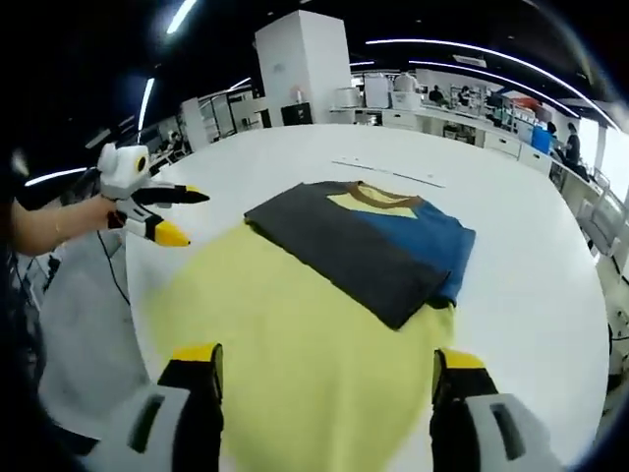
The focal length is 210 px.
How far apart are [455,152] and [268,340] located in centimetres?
73.5

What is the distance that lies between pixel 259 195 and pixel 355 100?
2466 mm

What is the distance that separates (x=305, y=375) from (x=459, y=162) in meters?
0.630

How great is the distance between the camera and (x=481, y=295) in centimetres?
18.7

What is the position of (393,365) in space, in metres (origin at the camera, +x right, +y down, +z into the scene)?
(0.059, 0.096, 0.149)

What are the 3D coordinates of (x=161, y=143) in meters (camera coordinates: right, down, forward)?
(-4.441, -2.971, 3.767)

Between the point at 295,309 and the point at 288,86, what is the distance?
314.3 centimetres

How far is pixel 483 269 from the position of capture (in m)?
0.211

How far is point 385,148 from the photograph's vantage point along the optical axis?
56.8 cm

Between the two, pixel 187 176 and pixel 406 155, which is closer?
pixel 406 155

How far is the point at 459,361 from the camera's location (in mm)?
75

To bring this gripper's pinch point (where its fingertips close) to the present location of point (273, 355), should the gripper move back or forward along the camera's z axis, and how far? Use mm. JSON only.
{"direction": "forward", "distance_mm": 40}

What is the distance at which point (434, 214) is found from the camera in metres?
0.291

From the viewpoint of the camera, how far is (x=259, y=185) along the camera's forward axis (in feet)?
1.556

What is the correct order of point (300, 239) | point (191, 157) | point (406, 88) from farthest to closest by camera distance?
point (406, 88), point (191, 157), point (300, 239)

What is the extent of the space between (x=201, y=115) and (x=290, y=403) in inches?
262.55

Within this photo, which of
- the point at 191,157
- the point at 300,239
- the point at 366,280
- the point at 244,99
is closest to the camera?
the point at 366,280

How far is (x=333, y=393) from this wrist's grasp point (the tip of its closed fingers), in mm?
57

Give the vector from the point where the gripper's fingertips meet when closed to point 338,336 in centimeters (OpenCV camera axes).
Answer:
(0.2, 2.2, 4.9)

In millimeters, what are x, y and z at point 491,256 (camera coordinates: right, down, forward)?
(238, 6, 224)

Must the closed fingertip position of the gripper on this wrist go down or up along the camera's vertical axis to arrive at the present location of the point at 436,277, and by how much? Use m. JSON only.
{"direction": "up", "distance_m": 0.027}

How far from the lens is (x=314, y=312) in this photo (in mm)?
198

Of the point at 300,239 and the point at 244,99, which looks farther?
the point at 244,99

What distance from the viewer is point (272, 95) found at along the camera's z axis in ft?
7.957

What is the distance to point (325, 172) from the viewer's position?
47.1 cm

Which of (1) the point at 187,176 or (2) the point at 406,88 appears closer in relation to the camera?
(1) the point at 187,176

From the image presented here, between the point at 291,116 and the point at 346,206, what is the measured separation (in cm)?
261.6
